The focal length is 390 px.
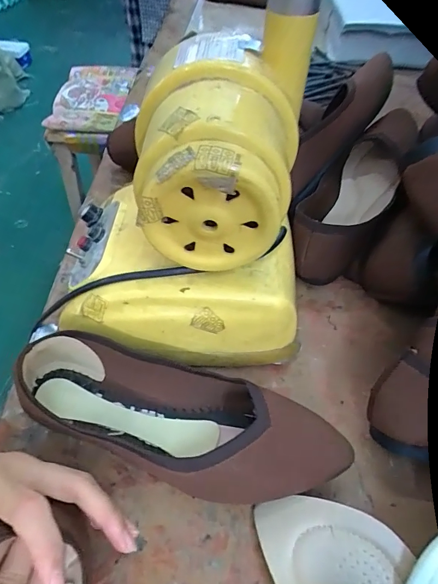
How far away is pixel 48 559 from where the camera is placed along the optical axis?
7.80 inches

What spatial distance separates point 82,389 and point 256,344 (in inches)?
5.82

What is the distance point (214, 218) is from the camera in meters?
0.251

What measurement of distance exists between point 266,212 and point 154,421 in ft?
0.607

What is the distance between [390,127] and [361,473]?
38.1 centimetres

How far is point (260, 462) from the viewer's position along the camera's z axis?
0.892 ft

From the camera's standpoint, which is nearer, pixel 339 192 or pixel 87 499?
pixel 87 499

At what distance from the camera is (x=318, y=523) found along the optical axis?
257mm

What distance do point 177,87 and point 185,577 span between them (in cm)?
32.2

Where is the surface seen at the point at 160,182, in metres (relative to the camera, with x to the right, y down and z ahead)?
(-0.034, -0.064, 0.227)

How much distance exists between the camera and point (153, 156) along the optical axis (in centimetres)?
24.8

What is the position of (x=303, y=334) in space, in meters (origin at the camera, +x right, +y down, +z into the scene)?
(0.081, 0.041, 0.374)

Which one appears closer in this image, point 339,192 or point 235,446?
point 235,446

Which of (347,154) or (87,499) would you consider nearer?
(87,499)

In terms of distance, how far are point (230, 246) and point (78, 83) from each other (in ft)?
3.493

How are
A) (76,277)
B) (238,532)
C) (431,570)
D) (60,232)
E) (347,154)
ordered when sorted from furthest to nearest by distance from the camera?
(60,232)
(347,154)
(76,277)
(238,532)
(431,570)

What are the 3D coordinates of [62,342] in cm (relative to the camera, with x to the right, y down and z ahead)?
(-12.0, 3.9, 30.1)

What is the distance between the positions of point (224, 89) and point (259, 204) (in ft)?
0.267

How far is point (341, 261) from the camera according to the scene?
1.253 ft

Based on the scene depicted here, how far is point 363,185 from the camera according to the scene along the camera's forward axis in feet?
1.496

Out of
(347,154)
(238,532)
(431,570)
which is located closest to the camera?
(431,570)

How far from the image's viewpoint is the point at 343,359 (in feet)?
1.187

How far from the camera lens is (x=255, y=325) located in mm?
312
